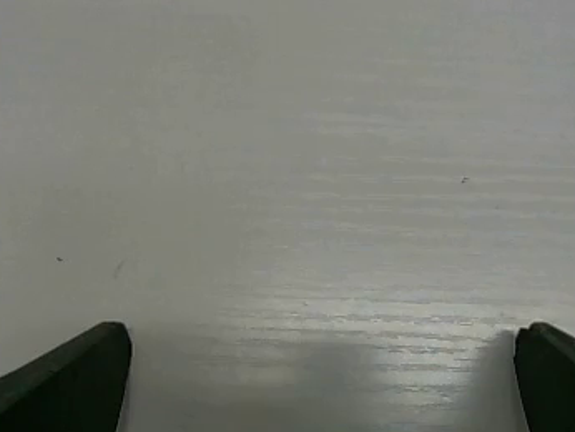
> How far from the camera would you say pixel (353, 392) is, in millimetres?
About 148 millimetres.
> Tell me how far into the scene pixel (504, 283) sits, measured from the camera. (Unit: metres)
Maybe 0.152 metres.
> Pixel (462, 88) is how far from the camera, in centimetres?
It's 16.6 centimetres away.
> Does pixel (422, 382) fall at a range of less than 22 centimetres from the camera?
Yes
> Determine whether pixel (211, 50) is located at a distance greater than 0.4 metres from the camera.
No
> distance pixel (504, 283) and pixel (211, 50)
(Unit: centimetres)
The distance is about 9.4 centimetres.
